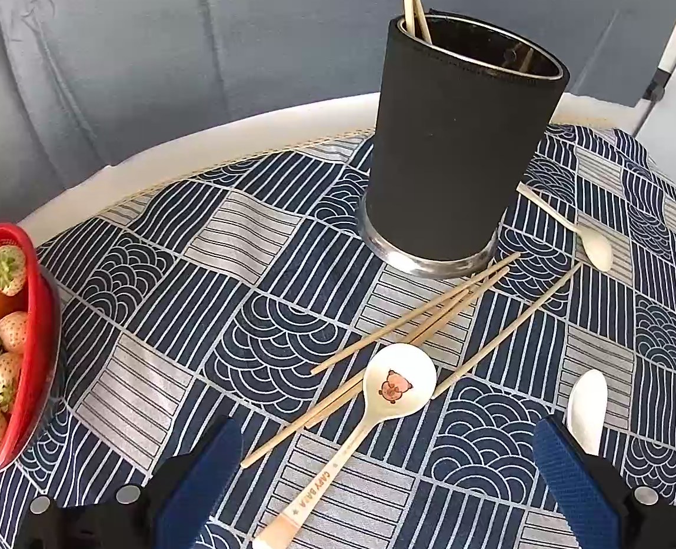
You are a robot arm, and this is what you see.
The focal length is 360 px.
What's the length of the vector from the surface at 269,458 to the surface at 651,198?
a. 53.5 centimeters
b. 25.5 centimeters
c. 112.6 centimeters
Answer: a
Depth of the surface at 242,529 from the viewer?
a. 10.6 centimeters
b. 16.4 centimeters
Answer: b
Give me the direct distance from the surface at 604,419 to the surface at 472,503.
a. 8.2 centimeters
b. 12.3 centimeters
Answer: b
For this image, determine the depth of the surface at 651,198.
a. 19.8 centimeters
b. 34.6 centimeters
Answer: b
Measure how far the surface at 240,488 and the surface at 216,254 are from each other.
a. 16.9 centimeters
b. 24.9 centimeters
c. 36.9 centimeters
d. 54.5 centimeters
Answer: a
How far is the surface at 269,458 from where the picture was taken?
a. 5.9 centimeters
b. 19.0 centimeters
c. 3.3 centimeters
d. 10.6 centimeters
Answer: b
